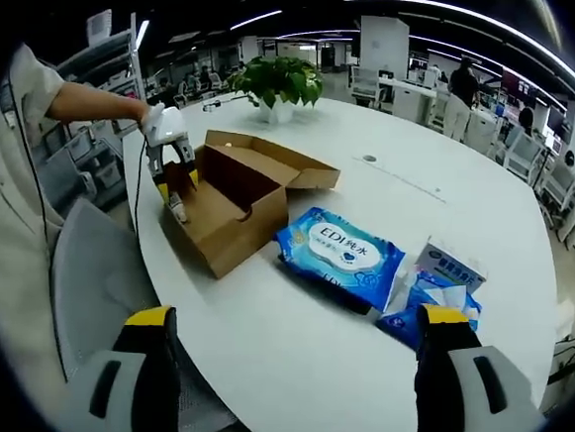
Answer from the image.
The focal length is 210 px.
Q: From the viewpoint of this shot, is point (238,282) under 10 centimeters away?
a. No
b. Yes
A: a. No
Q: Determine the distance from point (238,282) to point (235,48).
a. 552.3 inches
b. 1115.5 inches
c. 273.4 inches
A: c. 273.4 inches
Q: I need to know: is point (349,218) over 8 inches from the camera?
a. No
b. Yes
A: b. Yes
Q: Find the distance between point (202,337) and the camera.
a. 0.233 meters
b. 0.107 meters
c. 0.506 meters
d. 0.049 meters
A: a. 0.233 meters
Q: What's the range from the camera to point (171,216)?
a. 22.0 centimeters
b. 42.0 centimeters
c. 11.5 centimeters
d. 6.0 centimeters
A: b. 42.0 centimeters
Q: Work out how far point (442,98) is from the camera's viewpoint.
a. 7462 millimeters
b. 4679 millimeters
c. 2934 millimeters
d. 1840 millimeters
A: d. 1840 millimeters
